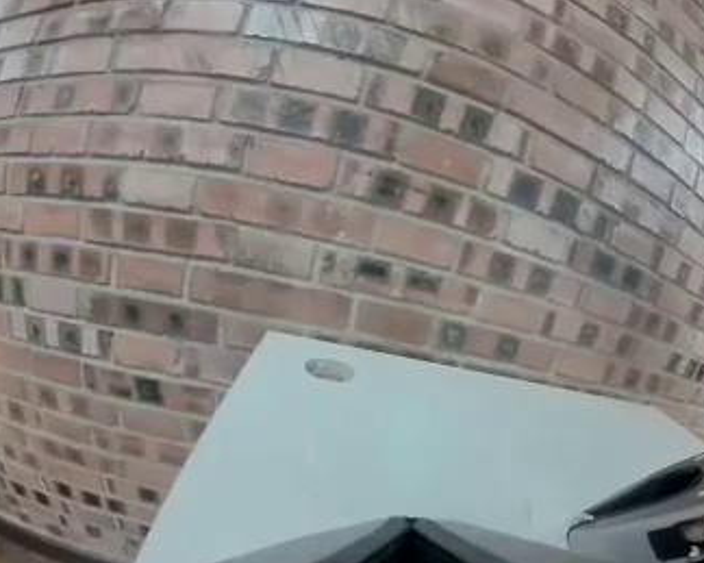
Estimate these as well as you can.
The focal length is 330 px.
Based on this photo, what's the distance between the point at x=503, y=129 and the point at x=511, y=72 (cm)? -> 8.8 cm.
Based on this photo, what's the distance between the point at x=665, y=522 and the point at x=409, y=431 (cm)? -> 21.7 cm.
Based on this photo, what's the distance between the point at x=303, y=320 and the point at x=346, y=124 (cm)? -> 26.8 cm.
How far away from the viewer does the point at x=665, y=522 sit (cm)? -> 8.8 cm.
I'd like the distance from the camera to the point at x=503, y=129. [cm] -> 42.7 cm.
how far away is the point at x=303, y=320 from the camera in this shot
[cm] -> 46.6 cm.
